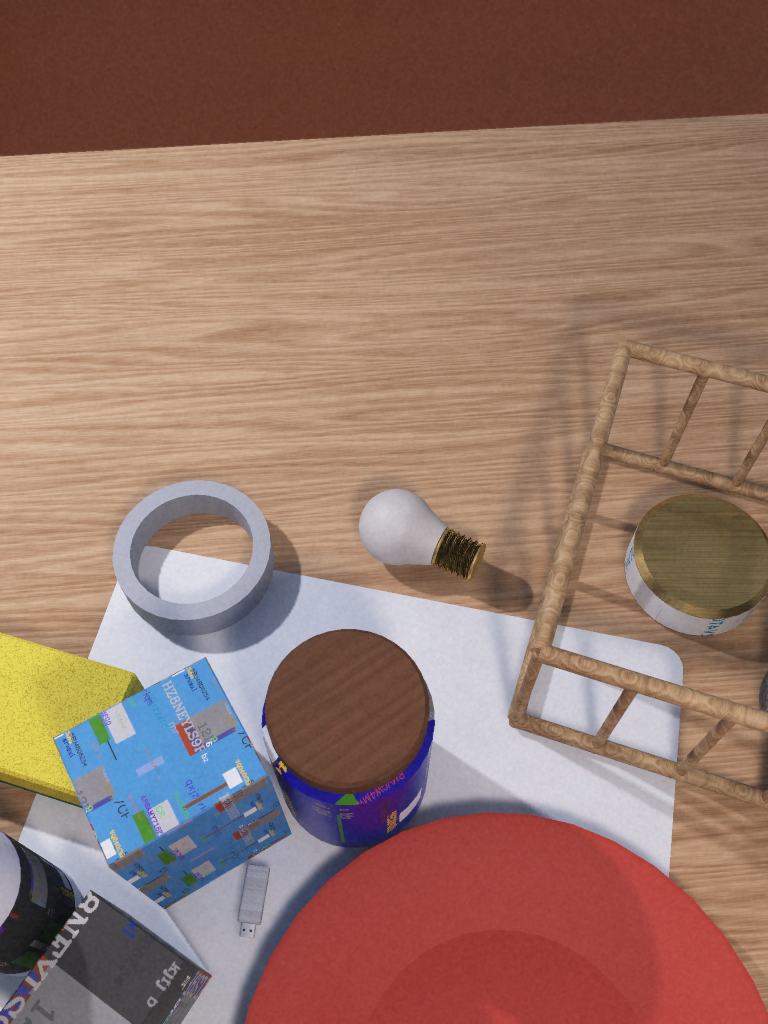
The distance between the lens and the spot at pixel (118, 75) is 209.8 cm.
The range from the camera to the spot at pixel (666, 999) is 50.7 cm.
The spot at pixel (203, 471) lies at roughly 67.4 cm from the camera.
